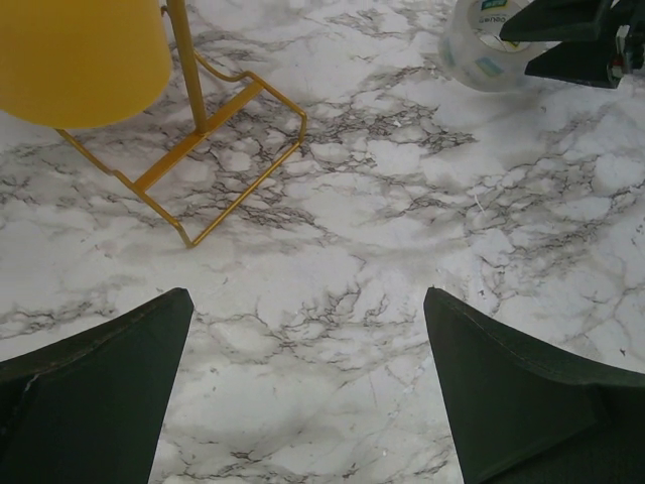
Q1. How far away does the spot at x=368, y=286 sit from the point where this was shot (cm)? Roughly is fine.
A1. Approximately 37cm.

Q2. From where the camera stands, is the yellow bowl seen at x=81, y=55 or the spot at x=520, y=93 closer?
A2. The yellow bowl seen at x=81, y=55 is the nearer one.

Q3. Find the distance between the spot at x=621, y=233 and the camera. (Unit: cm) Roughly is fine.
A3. Looks like 43cm.

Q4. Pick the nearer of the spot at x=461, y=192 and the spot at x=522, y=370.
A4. It looks like the spot at x=522, y=370 is nearer.

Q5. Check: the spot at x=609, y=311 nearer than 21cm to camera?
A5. No.

